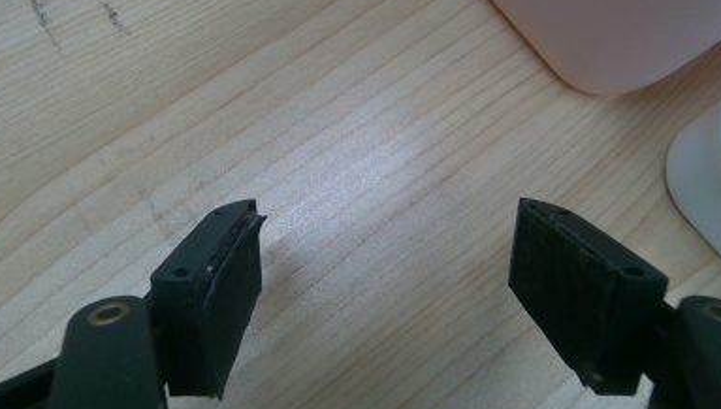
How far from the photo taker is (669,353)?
0.207ft

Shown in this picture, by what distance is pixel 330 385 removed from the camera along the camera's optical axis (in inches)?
4.53

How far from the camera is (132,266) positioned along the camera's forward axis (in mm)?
119

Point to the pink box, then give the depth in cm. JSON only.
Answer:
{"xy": [605, 25], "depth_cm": 11.9}

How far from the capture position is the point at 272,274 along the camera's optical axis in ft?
0.399

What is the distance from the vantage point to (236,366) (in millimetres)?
115

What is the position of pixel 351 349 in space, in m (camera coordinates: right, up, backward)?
(-0.003, -0.042, -0.118)

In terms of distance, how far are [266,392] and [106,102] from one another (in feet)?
0.346

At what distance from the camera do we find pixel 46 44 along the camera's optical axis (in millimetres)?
135

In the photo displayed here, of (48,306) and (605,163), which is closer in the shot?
(48,306)

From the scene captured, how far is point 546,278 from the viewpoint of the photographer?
0.280 feet

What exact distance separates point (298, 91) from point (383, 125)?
1.21 inches

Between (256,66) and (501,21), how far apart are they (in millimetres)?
89

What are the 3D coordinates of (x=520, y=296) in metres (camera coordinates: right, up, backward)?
(0.037, -0.021, -0.096)

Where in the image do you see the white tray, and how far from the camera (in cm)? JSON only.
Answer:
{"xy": [712, 183], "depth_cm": 11.7}

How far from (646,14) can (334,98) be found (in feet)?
0.295

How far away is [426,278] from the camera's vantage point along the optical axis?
12.4 cm

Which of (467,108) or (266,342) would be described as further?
(467,108)
